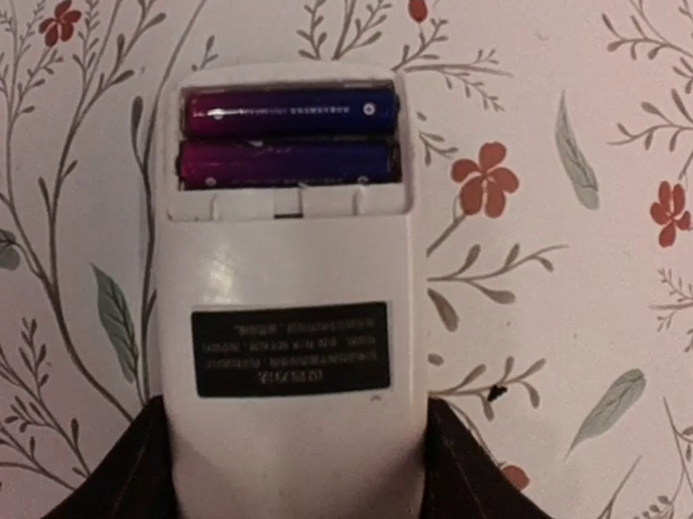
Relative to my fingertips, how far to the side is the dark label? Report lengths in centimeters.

0.4cm right.

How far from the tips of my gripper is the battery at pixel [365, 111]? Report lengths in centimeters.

7.0cm.

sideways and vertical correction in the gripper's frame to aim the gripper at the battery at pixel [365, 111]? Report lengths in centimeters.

1.3cm right, 6.3cm up.

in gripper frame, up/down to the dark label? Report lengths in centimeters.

2.6cm up.

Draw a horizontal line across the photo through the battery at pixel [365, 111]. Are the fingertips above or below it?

Below.

